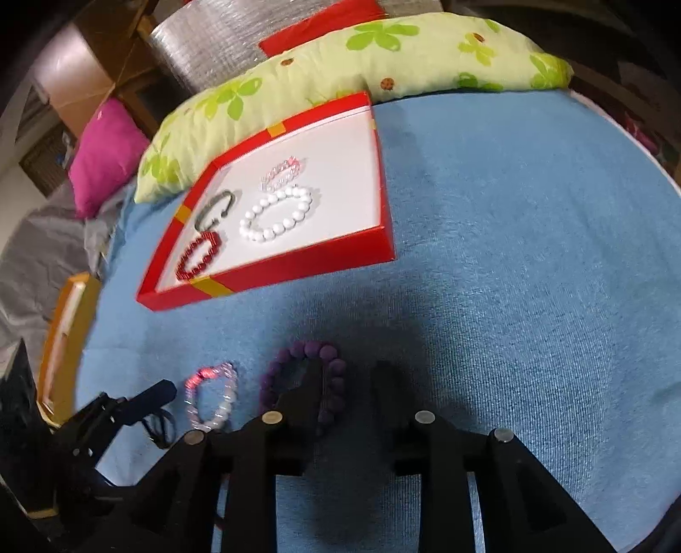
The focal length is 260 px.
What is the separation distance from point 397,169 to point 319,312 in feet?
0.455

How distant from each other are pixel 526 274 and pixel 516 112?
0.241 m

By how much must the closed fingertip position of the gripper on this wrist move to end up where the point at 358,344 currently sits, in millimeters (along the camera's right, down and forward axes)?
(6, -13, 10)

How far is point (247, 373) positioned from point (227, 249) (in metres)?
0.126

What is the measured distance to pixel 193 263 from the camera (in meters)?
0.240

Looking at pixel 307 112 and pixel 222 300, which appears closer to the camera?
pixel 222 300

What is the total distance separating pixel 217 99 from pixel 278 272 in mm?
356

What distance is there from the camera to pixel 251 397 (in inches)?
5.80

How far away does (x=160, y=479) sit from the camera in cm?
4.5

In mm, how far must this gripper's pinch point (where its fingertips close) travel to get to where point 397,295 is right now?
51

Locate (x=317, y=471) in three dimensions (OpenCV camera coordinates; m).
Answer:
(-0.014, 0.089, 0.114)

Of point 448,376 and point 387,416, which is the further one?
point 448,376

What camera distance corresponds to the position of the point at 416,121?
234mm

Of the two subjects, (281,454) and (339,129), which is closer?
(281,454)

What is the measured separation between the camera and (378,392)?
0.093 m

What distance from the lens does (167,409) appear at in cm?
17.0

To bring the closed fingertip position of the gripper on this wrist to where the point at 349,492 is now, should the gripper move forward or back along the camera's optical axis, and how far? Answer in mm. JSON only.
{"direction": "back", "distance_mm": 25}

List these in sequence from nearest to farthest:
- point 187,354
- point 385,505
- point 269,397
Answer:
point 385,505 < point 269,397 < point 187,354

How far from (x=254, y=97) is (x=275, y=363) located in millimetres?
360

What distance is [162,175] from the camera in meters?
0.350

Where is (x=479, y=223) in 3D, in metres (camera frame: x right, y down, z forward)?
(0.086, -0.050, 0.148)

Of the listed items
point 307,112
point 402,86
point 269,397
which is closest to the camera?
point 269,397

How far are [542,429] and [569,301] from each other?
69 mm

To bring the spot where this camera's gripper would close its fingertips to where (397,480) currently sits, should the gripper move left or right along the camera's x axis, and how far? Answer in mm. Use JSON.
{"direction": "right", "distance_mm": 23}

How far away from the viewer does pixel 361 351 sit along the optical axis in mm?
137

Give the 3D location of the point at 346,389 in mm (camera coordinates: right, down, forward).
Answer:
(1, 46, 129)

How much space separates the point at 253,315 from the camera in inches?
6.94
